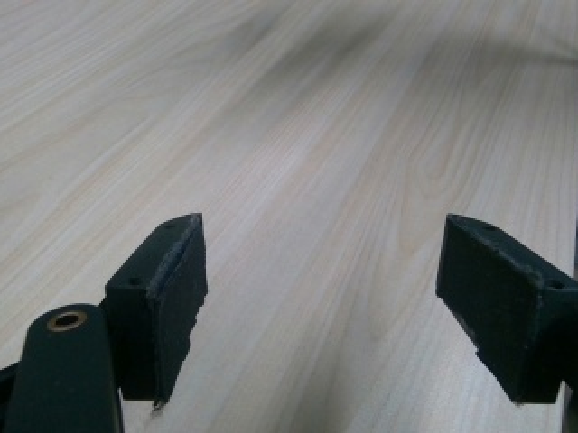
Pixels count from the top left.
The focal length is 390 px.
(1) please estimate depth for the surface at (47, 181)
Solution: 7.7 inches
(2) Give me the depth of the surface at (284, 262).
Solution: 6.7 inches
(3) Which has the lower depth value, the surface at (118, 36) or the surface at (559, 152)?
Solution: The surface at (559, 152)
(4) how far away is the surface at (241, 105) from the camera in this shot
Solution: 9.3 inches
(5) Of the surface at (226, 154) and the surface at (46, 73), is the latter farther from the camera? True or false?
Solution: True
(6) Let me check the distance from the surface at (284, 262) to the surface at (47, 181).
Solution: 5.0 inches
